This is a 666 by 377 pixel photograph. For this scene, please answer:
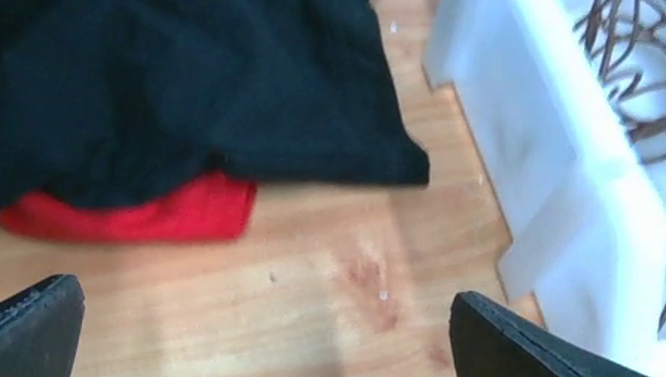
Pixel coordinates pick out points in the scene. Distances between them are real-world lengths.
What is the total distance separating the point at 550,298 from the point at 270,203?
9.8 cm

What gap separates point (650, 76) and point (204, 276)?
0.189m

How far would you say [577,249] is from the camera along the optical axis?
0.571 ft

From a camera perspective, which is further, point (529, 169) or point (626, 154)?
point (529, 169)

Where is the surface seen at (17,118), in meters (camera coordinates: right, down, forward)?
(-0.106, -0.024, 0.207)

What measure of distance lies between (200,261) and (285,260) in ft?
0.097

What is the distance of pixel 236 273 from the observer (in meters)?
0.219

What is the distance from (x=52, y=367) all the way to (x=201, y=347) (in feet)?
0.267

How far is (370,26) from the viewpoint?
25.8 cm

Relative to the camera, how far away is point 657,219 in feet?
0.494

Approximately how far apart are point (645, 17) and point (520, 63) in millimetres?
109

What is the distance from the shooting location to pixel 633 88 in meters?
0.258

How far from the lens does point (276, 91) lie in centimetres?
22.3

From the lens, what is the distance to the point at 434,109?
25.9cm

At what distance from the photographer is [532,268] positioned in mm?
205

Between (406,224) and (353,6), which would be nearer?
(406,224)

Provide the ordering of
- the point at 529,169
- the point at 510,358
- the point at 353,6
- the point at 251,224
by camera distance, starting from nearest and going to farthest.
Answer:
the point at 510,358
the point at 529,169
the point at 251,224
the point at 353,6

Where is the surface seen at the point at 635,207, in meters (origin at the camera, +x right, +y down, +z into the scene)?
(0.067, 0.005, 0.151)

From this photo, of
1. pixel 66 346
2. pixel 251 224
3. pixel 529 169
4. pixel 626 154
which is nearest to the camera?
pixel 66 346

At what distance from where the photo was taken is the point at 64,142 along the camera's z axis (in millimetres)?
207

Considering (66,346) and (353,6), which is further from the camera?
(353,6)

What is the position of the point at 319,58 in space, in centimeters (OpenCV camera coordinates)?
(-0.6, -4.9, 24.9)
